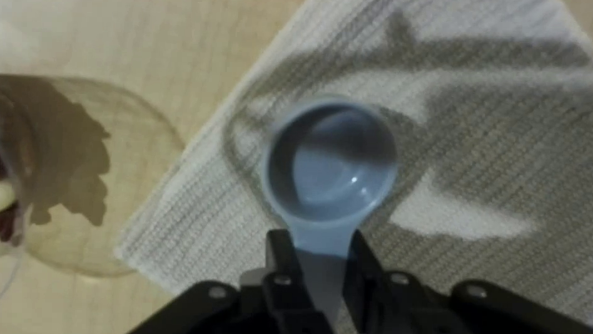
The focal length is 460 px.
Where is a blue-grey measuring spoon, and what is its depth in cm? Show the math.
Position in the image: (328, 166)
Opposite edges: (262, 177), (362, 220)
Size in the image = √((362 − 262)² + (220 − 177)²) = 109 px
Actual size ≈ 3.7 cm
Distance from the camera = focal length × actual size ÷ size in the image = 460 × 3.7 ÷ 109 = 15.6 cm
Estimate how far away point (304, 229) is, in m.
0.156
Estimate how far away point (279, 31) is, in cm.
17.0
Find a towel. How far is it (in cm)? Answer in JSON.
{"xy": [486, 78], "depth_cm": 16.5}
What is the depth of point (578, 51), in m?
0.161
